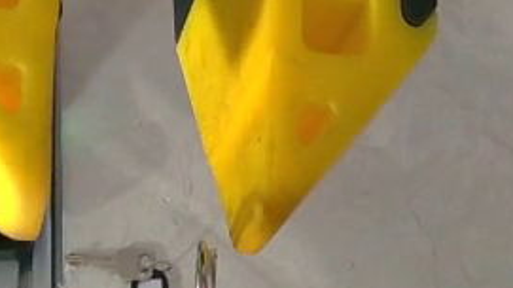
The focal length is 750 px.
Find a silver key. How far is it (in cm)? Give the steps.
Pixel: (129, 264)
Edges: (69, 264), (154, 264)
Span in the image = 154 - 69 = 85 px
Physical span ≈ 5.1 cm
Depth = focal length · physical span / span in the image = 750 · 5.1 / 85 = 45.0 cm
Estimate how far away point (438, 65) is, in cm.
59.4
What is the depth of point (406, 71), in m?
0.104
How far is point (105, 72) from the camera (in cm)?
56.1
